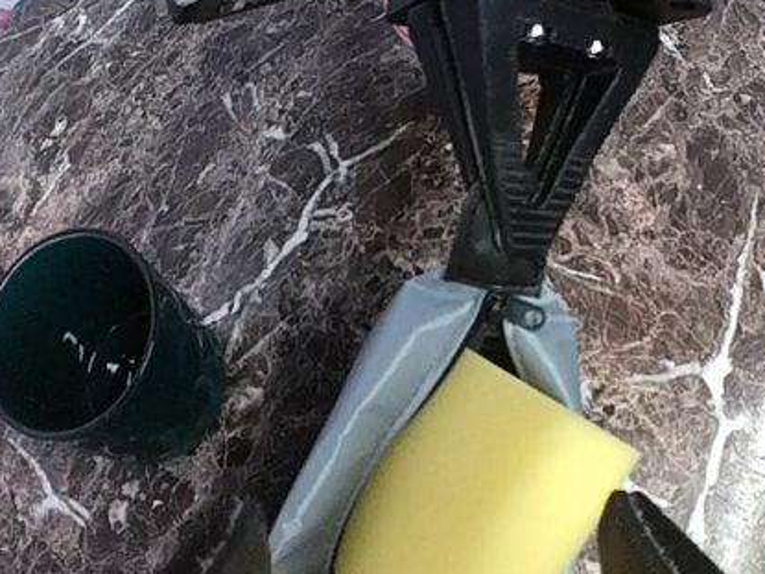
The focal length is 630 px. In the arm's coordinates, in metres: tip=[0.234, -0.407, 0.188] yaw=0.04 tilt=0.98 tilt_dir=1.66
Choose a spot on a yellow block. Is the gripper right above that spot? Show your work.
Yellow block: at (480, 506)
Spot straight below the gripper: (453, 536)
Gap right in the image ≈ 0.007 m
Gap up in the image ≈ 0.008 m
Image right, in the arm's axes = (cos(yaw), sin(yaw)) = (cos(0.04), sin(0.04)) = (0.999, 0.040)
Image up, in the arm's axes = (-sin(yaw), cos(yaw)) = (-0.040, 0.999)
Move = gap right · image right + gap up · image up = 0.007 · (0.999, 0.040) + 0.008 · (-0.040, 0.999) = (0.007, 0.008) m
Target = tip + move = (0.234, -0.407) + (0.007, 0.008) = (0.241, -0.399) m
Distance to move = √(0.007² + 0.008²) = 0.011 m
Lined up (within 0.02 m)? 0.011 < 0.02, so yes
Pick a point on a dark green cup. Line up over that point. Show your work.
Dark green cup: at (98, 358)
Spot straight below the gripper: (453, 536)
Gap right in the image ≈ -0.181 m
Gap up in the image ≈ 0.078 m
Image right, in the arm's axes = (cos(yaw), sin(yaw)) = (cos(0.04), sin(0.04)) = (0.999, 0.040)
Image up, in the arm's axes = (-sin(yaw), cos(yaw)) = (-0.040, 0.999)
Move = gap right · image right + gap up · image up = -0.181 · (0.999, 0.040) + 0.078 · (-0.040, 0.999) = (-0.184, 0.071) m
Target = tip + move = (0.234, -0.407) + (-0.184, 0.071) = (0.050, -0.336) m
Distance to move = √((-0.184)² + 0.071²) = 0.197 m
Lined up already (within 0.02 m)? 0.197 ≥ 0.02, so no
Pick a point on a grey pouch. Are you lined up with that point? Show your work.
Grey pouch: at (413, 344)
Spot straight below the gripper: (453, 536)
Gap right in the image ≈ -0.011 m
Gap up in the image ≈ 0.057 m
Image right, in the arm's axes = (cos(yaw), sin(yaw)) = (cos(0.04), sin(0.04)) = (0.999, 0.040)
Image up, in the arm's axes = (-sin(yaw), cos(yaw)) = (-0.040, 0.999)
Move = gap right · image right + gap up · image up = -0.011 · (0.999, 0.040) + 0.057 · (-0.040, 0.999) = (-0.013, 0.057) m
Target = tip + move = (0.234, -0.407) + (-0.013, 0.057) = (0.221, -0.350) m
Distance to move = √((-0.013)² + 0.057²) = 0.058 m
Lined up (within 0.02 m)? 0.058 ≥ 0.02, so no
